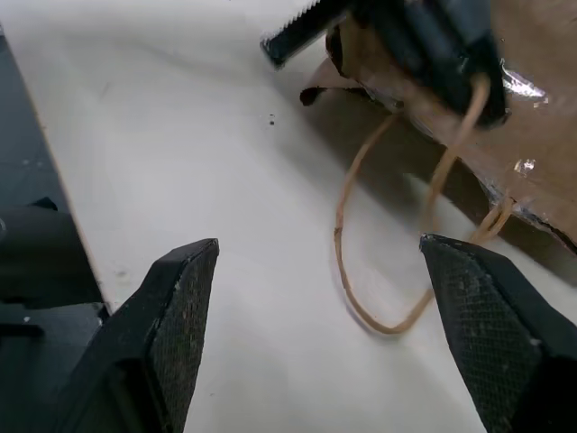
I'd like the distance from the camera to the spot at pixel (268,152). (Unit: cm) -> It's about 21.1 cm away.
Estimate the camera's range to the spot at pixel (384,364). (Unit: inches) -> It's roughly 5.8 in from the lens.
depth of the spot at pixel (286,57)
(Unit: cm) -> Somewhere near 15.8 cm.
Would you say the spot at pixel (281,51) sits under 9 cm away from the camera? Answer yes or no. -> no
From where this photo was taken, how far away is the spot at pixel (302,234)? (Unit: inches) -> Looks like 7.2 in.
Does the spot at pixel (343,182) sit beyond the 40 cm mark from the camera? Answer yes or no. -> no
